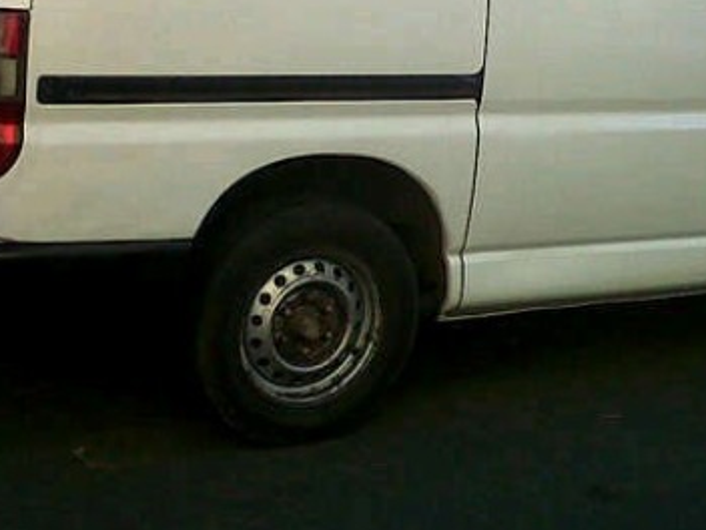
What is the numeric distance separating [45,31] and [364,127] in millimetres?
937

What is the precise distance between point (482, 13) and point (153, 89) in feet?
3.24

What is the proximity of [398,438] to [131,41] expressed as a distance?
1498 millimetres

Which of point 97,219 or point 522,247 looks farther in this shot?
point 522,247

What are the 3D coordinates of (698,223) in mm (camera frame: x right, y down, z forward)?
(1103, -131, 4870)

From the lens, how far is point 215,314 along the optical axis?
4145 millimetres

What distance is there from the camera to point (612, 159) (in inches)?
181

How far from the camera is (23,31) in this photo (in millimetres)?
3645

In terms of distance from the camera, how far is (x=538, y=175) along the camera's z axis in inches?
176

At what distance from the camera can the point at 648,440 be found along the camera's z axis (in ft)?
15.3

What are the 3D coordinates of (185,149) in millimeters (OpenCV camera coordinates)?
(-428, -295, 3931)

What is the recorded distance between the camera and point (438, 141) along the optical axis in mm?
4289

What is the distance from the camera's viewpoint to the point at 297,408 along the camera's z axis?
173 inches

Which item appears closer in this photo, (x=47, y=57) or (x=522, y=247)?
(x=47, y=57)

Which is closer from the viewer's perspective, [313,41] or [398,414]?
[313,41]

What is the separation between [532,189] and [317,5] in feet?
2.99

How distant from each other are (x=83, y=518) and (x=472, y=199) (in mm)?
1379

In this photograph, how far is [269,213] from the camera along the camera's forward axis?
416cm

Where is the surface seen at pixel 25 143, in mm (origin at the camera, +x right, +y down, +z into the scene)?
(-789, -293, 3714)

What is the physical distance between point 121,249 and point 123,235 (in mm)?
36

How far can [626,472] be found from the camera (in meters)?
4.43
